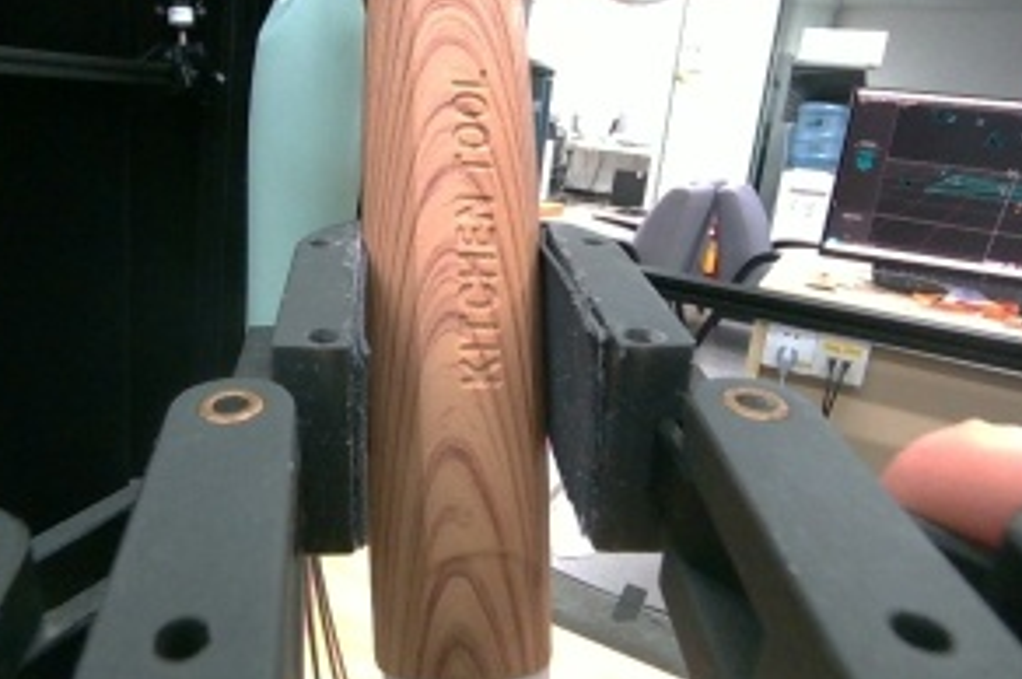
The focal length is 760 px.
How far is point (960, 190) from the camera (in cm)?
150.3
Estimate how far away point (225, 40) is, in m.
1.360
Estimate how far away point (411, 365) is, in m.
0.090
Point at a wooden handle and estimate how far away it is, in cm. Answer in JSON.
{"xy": [456, 481], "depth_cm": 8.7}
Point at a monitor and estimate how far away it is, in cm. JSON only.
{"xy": [995, 187], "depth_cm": 148.4}
